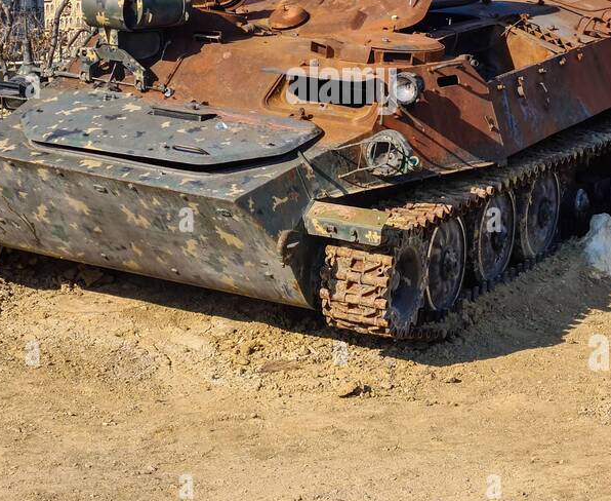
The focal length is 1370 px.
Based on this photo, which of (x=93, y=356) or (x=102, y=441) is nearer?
(x=102, y=441)

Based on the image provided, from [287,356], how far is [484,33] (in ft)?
14.8

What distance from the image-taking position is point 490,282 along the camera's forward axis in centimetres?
1217

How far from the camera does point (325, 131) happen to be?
10.5m

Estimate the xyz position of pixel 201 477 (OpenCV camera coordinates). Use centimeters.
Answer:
(-61, 133, 820)

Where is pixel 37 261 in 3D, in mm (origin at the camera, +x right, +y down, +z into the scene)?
(-2403, 91, 12399)

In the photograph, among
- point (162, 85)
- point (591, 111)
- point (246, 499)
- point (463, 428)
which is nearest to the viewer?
point (246, 499)

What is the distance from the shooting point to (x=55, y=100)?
1142 centimetres

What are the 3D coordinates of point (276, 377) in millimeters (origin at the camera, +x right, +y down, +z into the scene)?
(-214, 929, 10232)

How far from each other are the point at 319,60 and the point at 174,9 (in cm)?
147

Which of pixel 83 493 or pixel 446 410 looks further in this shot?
pixel 446 410

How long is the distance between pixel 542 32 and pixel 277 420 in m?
6.21

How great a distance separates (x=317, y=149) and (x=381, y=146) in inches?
19.6

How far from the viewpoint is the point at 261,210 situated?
30.9 feet

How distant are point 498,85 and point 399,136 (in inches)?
83.2

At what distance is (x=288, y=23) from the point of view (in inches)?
492

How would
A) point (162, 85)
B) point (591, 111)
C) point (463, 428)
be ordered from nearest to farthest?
point (463, 428) < point (162, 85) < point (591, 111)

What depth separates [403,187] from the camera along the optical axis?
10776 millimetres

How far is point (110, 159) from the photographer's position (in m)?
10.0

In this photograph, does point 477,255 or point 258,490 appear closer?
point 258,490

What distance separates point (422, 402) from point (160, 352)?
215 cm

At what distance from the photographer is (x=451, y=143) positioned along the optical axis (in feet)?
36.3

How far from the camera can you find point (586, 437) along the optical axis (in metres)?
9.01
